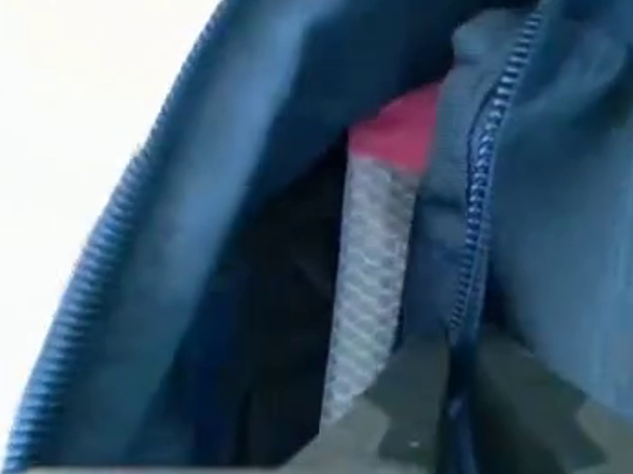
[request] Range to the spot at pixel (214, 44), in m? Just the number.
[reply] 0.095
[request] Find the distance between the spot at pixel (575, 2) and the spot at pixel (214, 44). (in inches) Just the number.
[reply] 3.1
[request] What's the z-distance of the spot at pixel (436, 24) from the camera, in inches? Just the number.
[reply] 4.6
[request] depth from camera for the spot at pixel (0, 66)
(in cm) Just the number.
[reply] 19.9
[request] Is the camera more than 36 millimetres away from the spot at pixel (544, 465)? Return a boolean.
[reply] true
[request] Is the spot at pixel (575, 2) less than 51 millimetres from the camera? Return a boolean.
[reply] false
